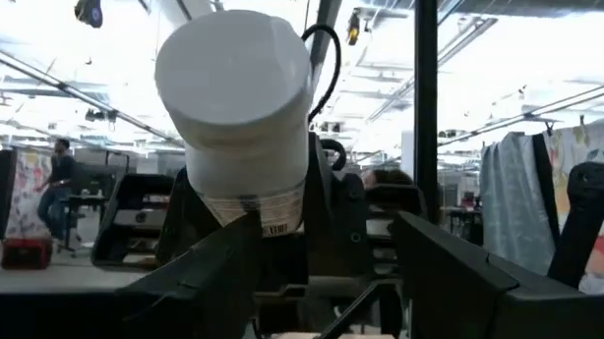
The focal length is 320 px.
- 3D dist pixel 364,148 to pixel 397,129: 1.6 ft
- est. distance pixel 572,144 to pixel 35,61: 16.5 ft
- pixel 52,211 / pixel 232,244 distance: 18.3 ft
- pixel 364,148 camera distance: 14.0 ft
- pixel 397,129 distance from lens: 13.5 ft
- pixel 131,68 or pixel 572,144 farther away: pixel 131,68
